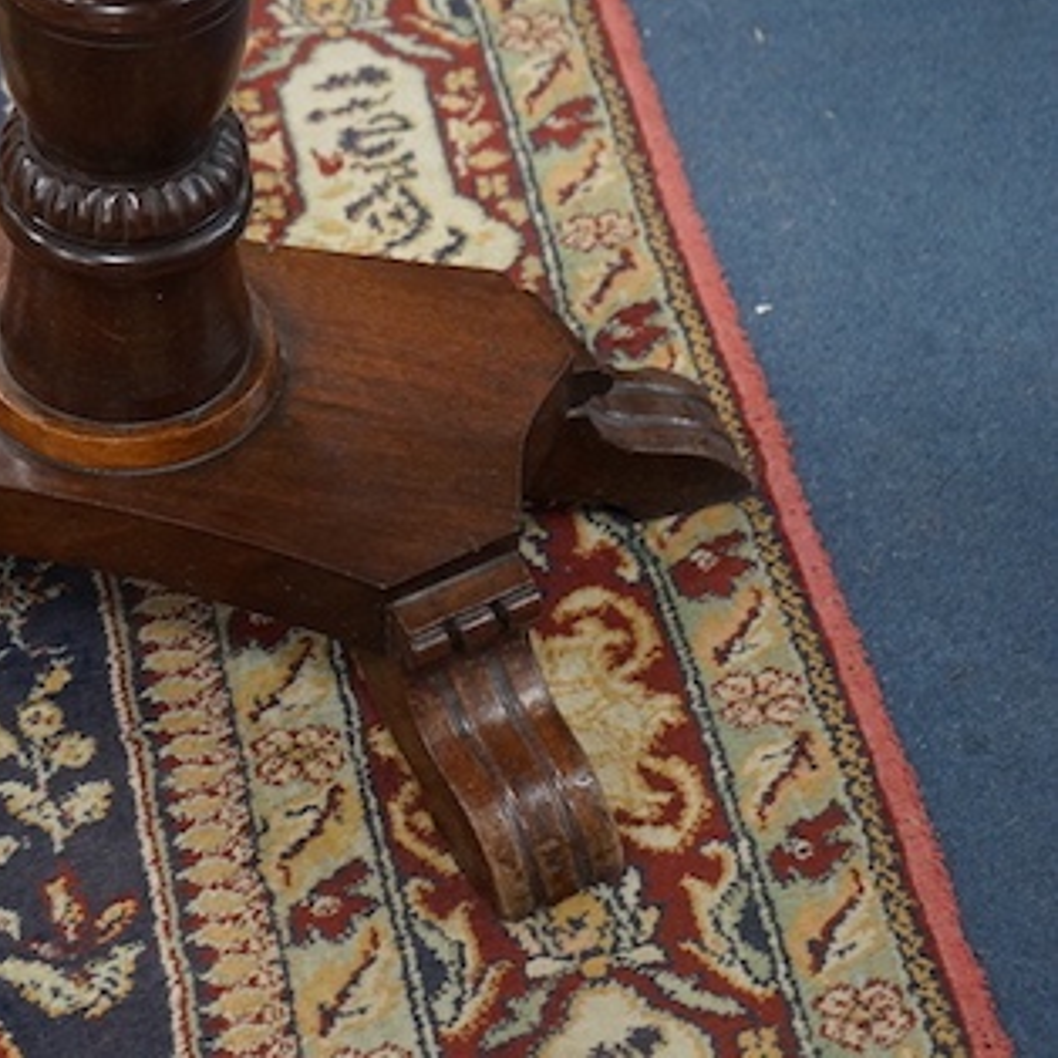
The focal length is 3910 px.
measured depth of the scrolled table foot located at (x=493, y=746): 1.64 meters
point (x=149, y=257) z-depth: 1.59 meters
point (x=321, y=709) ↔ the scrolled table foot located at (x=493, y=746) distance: 0.11 meters
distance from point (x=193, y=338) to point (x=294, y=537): 0.09 meters
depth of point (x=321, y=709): 1.72 meters
